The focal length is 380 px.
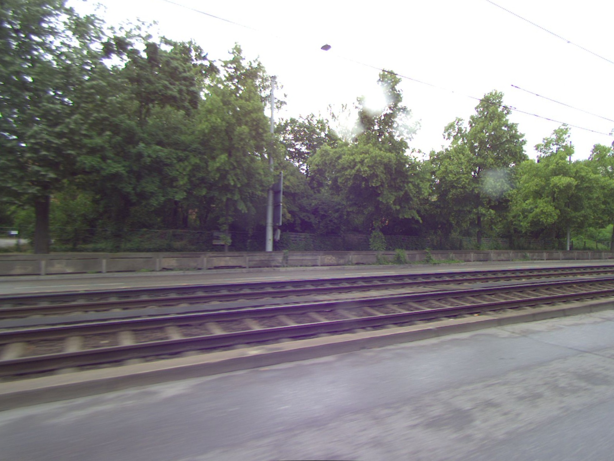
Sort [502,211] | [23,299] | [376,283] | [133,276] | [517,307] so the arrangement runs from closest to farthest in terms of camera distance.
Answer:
1. [517,307]
2. [23,299]
3. [376,283]
4. [133,276]
5. [502,211]

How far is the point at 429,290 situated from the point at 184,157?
46.0ft

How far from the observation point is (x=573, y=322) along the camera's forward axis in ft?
21.0

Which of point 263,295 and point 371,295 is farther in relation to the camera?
point 263,295

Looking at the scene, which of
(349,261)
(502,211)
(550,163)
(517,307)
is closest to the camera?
(517,307)

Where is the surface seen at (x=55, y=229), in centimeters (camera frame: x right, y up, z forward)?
(-1498, 6, 2300)

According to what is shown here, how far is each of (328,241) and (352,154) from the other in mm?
7197

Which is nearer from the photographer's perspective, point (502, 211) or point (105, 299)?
point (105, 299)

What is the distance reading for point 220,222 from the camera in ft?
84.1

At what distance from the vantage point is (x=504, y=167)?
92.1 feet

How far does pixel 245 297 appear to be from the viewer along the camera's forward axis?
8.47 metres

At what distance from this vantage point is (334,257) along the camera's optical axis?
21978 millimetres

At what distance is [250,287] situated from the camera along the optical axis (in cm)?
1068

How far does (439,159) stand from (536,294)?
23.9 meters

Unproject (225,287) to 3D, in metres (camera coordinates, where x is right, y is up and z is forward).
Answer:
(-2.20, -1.49, 10.28)

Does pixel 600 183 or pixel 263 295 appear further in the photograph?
pixel 600 183

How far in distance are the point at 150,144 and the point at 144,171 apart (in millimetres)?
1312

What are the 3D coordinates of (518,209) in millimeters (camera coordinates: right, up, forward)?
(19664, 1915, 34573)

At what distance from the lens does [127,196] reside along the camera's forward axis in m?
19.0

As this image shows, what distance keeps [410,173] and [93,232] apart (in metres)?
22.1

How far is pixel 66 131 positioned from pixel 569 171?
36.6 m

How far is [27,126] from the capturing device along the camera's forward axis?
15.3 m

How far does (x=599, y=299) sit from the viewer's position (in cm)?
803
